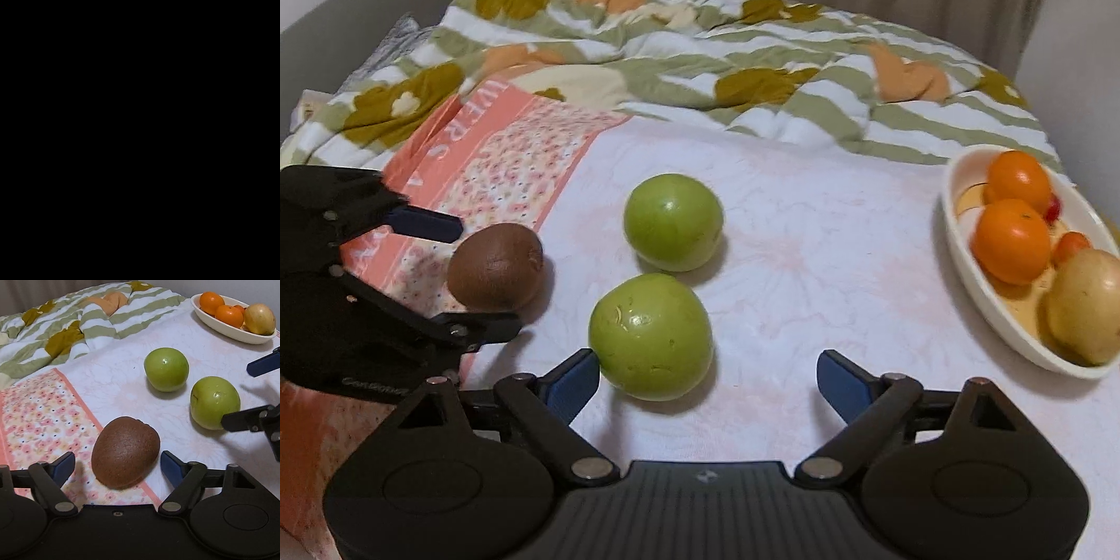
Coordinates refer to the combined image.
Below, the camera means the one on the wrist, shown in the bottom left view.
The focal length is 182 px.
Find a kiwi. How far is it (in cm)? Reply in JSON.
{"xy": [125, 451], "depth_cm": 14.0}
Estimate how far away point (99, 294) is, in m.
0.906
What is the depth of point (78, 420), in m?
0.204
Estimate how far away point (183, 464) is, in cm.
11.1
